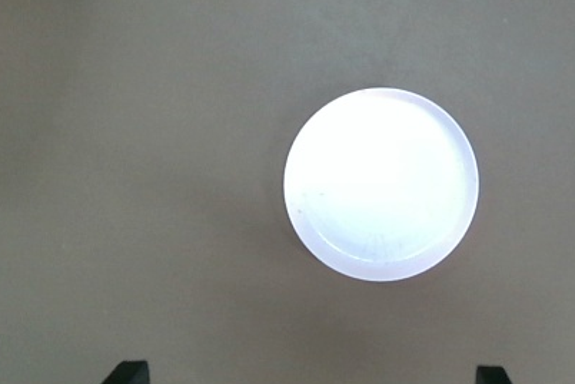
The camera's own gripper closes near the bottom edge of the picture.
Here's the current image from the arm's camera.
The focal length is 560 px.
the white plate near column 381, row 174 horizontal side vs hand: Right
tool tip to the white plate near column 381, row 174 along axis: 38 cm
